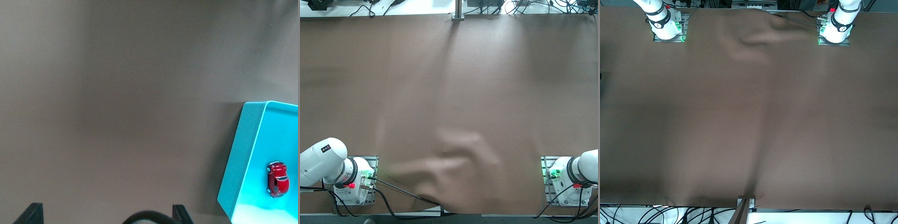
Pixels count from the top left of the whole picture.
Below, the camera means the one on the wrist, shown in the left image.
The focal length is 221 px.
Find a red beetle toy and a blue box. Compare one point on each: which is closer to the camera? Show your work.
Red beetle toy: at (277, 179), depth: about 57.5 cm
Blue box: at (241, 162), depth: about 51.7 cm
Compare the depths: 51.7 < 57.5
Closer to the camera: blue box
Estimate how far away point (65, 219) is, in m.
0.612
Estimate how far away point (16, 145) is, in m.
0.564
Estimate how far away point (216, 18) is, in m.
0.519
